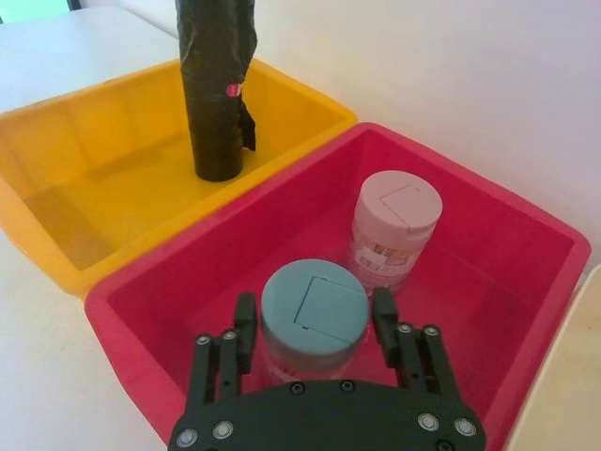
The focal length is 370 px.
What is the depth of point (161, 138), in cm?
36.5
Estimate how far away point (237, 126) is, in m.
0.301
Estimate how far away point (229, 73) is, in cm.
26.0
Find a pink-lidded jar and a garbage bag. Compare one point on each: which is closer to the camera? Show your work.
Pink-lidded jar: pixel (399, 206), depth ~ 21.5 cm
Garbage bag: pixel (218, 37), depth ~ 23.8 cm
Compare the depths: 21.5 < 23.8
Closer to the camera: pink-lidded jar
